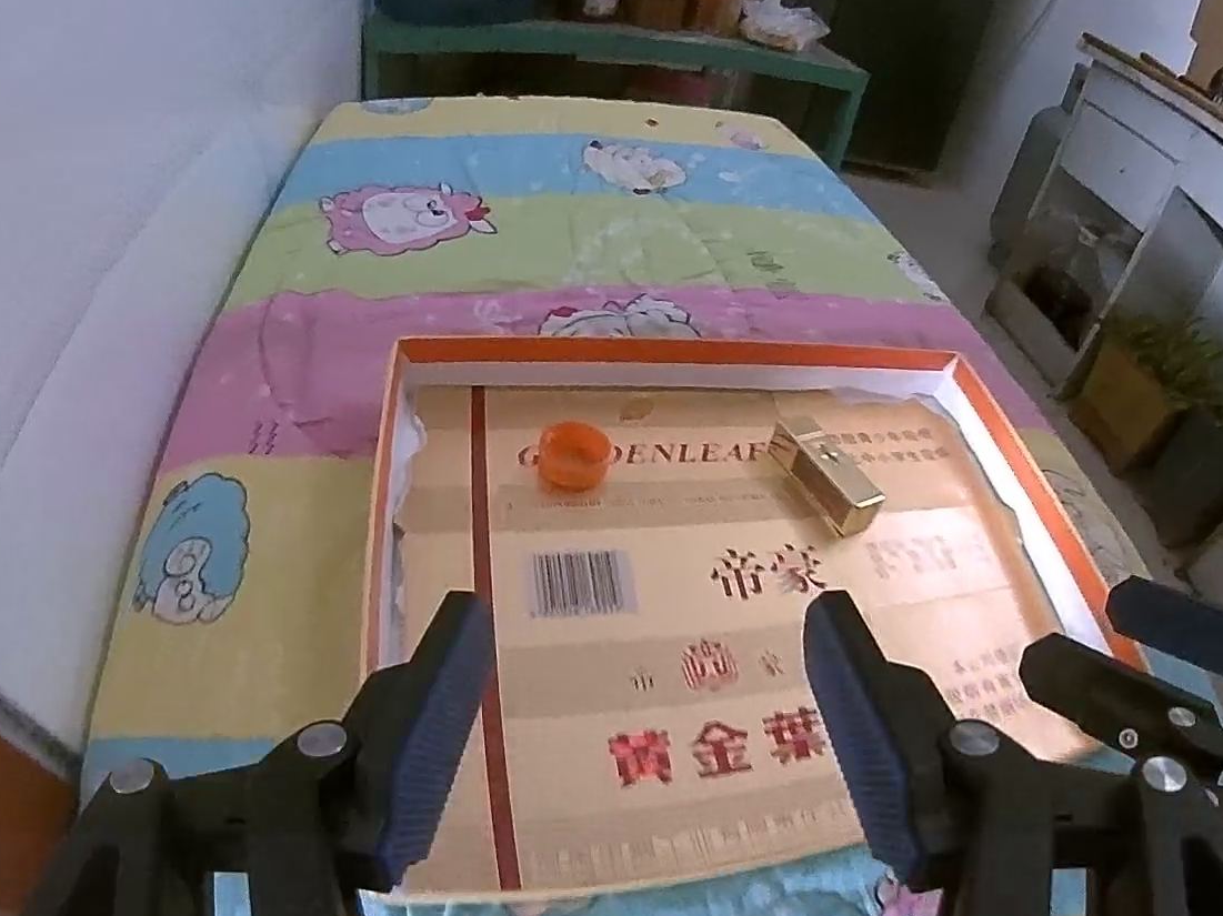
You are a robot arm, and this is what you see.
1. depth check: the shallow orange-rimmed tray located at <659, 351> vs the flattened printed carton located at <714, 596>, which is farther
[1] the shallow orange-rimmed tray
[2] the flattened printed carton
1
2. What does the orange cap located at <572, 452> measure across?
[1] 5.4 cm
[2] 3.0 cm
2
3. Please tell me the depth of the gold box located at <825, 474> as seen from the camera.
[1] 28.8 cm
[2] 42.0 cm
1
